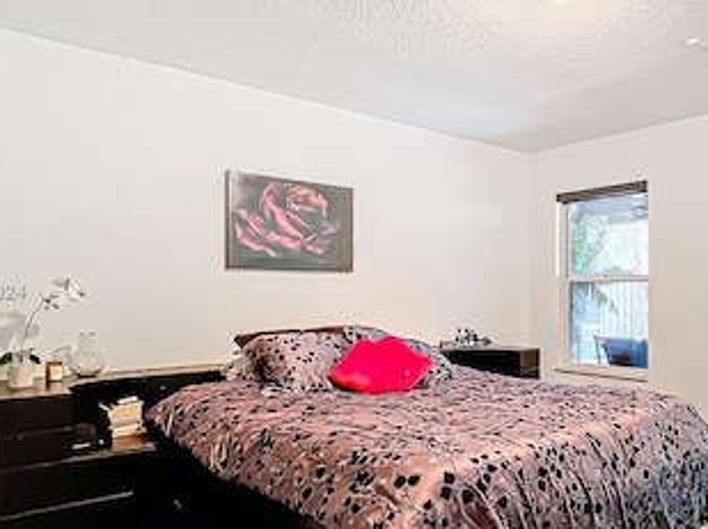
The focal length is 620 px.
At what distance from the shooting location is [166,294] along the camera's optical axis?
370cm

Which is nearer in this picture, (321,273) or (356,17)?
(356,17)

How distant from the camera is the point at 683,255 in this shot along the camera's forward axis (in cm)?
412

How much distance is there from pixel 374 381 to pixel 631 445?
4.63ft

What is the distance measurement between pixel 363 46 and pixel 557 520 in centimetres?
245

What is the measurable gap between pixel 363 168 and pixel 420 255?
2.57ft

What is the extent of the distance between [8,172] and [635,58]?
3171mm

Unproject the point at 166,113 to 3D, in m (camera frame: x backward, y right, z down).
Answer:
(-3.74, -0.99, -0.83)

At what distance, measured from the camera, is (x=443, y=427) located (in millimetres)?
2300

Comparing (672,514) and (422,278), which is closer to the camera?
(672,514)

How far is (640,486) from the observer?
7.04 feet

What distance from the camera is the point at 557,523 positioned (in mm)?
1901

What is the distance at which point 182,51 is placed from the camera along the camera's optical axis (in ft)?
11.5

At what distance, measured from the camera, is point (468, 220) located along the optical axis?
16.4ft

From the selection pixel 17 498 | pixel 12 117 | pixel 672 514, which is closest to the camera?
pixel 672 514

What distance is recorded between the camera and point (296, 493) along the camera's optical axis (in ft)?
6.67

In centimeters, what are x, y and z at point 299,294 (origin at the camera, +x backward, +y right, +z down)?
(-413, -31, 20)

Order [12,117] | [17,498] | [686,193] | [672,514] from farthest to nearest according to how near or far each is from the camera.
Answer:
1. [686,193]
2. [12,117]
3. [17,498]
4. [672,514]

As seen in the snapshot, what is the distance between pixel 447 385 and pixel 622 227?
2.35m

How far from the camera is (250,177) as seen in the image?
3.97 metres

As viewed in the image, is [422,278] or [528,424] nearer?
[528,424]

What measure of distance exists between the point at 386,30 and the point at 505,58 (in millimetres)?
677

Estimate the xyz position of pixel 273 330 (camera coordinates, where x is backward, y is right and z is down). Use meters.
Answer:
(-3.96, -0.45, 0.42)
